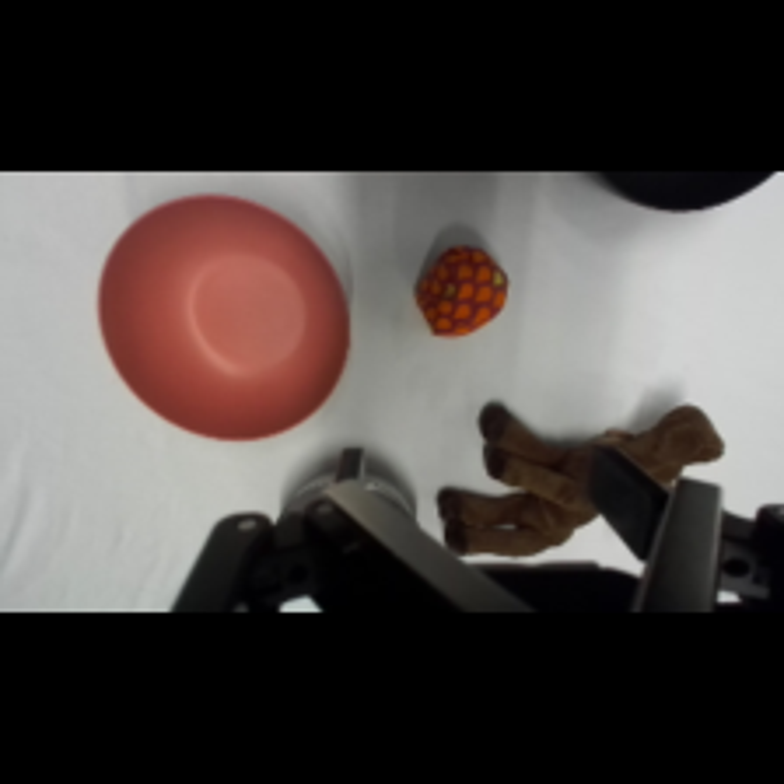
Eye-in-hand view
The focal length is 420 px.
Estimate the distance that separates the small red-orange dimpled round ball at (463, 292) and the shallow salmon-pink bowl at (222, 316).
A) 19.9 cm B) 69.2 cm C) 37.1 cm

A) 19.9 cm

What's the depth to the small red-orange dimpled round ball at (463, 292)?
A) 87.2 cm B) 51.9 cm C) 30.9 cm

C) 30.9 cm

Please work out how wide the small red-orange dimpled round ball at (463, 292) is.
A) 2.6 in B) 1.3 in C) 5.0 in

A) 2.6 in

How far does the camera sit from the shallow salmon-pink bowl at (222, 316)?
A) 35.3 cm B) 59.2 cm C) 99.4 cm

A) 35.3 cm

